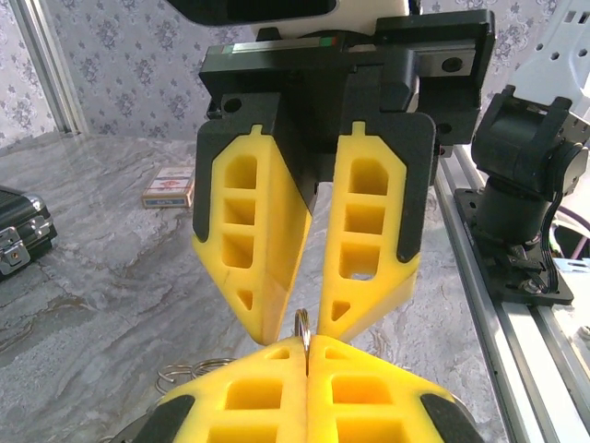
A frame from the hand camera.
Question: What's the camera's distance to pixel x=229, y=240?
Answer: ~11.1 centimeters

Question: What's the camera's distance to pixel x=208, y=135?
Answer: ~11.4 centimeters

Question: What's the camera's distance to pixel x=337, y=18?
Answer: ~11.2 centimeters

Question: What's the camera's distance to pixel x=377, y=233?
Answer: ~10.6 centimeters

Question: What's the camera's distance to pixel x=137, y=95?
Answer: ~71.8 centimeters

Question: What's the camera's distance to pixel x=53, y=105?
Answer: ~72.8 centimeters

